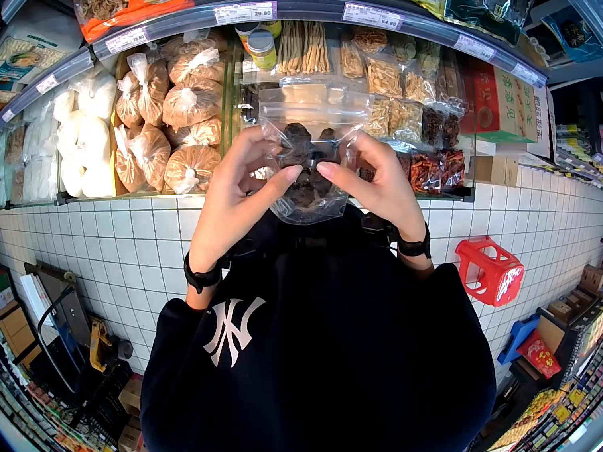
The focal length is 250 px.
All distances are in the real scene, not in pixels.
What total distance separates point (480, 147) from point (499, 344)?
2770mm

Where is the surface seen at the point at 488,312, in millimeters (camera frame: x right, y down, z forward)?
(1819, 874, 1773)

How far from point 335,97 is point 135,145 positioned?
0.528m

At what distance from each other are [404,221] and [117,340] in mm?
2475

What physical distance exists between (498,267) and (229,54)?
68.02 inches

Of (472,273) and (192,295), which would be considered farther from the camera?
(472,273)

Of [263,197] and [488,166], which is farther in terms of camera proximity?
[488,166]

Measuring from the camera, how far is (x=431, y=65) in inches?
20.54

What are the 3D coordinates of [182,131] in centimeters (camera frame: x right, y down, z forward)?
(-34.3, -26.6, 60.9)

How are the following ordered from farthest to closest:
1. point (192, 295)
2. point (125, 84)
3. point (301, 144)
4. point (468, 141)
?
point (468, 141) > point (125, 84) > point (192, 295) > point (301, 144)

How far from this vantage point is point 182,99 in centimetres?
46.5

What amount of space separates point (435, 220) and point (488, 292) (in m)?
0.637

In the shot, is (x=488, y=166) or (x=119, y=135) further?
(x=488, y=166)

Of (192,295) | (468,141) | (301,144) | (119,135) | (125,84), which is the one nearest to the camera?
(301,144)

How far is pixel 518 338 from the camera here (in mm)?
1778

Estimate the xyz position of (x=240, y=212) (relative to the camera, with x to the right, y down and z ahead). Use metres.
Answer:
(-0.055, -0.012, 0.218)

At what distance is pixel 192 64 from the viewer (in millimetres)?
485

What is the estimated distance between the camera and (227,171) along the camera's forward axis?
7.97 inches

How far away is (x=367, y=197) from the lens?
0.731 feet

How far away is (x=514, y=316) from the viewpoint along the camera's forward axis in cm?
187.3

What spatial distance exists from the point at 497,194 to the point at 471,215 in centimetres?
33.6

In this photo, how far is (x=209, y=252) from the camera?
234 millimetres

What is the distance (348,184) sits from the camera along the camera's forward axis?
0.219 metres
